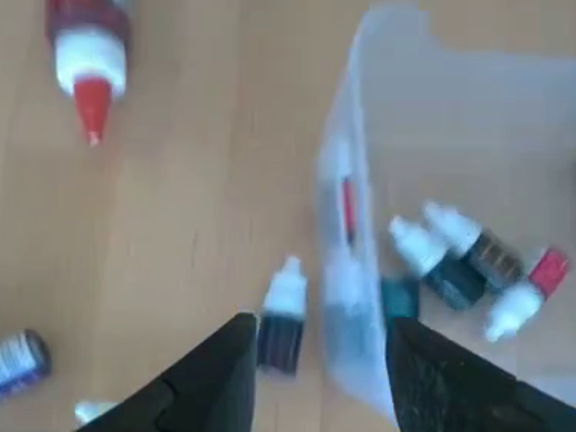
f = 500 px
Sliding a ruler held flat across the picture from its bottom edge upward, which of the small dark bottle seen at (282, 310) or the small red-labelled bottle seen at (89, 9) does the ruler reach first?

The small dark bottle.

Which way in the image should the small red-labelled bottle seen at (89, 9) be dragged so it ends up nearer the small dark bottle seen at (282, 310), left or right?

Right.

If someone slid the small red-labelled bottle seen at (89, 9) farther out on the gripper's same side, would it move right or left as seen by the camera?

Left.

